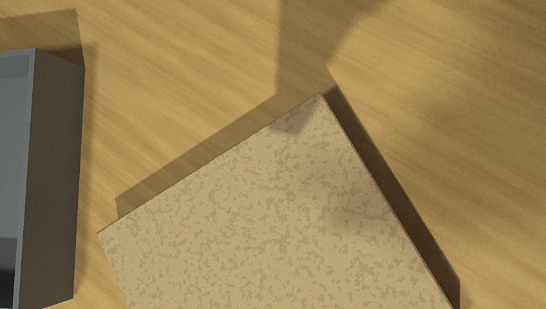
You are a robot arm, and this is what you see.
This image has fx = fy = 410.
### Which one is deeper in the image, the box at column 273, row 230 or the point at column 145, row 24? Return JSON.
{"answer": "point at column 145, row 24"}

### Could you figure out which of the point at column 4, row 102 and the point at column 418, row 95 is farther away? Return JSON.
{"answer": "point at column 4, row 102"}

### how far between the box at column 273, row 230 and the point at column 345, row 67
Measure in inches. Return JSON.
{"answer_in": 3.4}

### Please give distance of the point at column 198, row 224 from the point at column 286, row 125. Measure in inches. Return JSON.
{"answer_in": 2.4}

### What's the camera's distance to the point at column 396, row 196? Measure in inches. Return JSON.
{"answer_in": 7.5}

### What's the depth of the point at column 286, row 125 in this frame? Measure in inches. Return JSON.
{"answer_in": 7.4}

### The point at column 345, row 67 is how far from the camera? Measure in inches. Return JSON.
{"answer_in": 8.0}

### Less than 5.3 inches between the lens and the point at column 198, row 224? Return JSON.
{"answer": false}

